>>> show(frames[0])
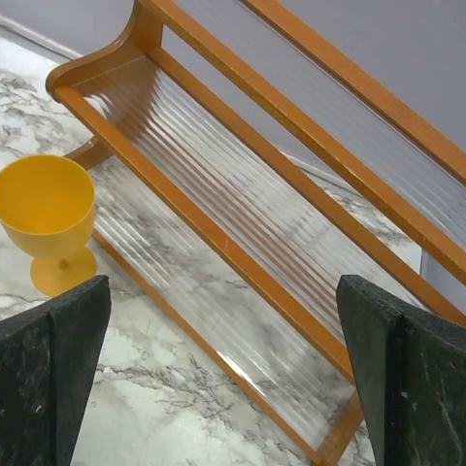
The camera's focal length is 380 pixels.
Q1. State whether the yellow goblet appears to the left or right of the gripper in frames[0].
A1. left

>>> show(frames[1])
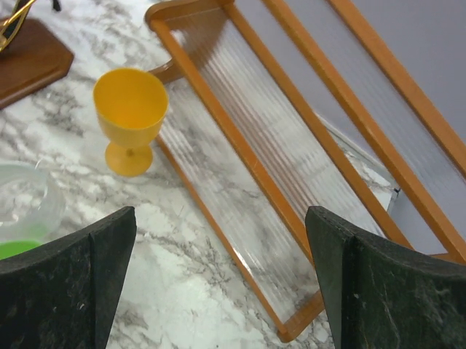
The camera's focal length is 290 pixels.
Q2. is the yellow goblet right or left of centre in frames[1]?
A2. left

